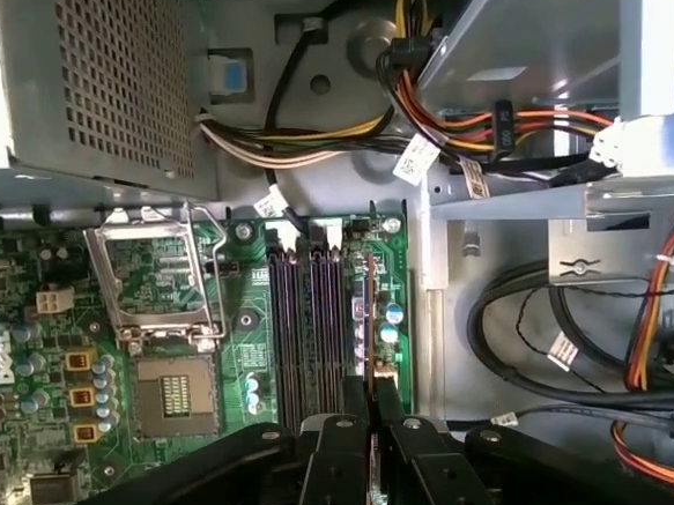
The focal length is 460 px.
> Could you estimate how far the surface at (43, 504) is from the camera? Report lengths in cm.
22.8 centimeters
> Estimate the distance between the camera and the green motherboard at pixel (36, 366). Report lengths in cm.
22.2 centimeters
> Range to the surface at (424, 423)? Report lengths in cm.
12.0 centimeters
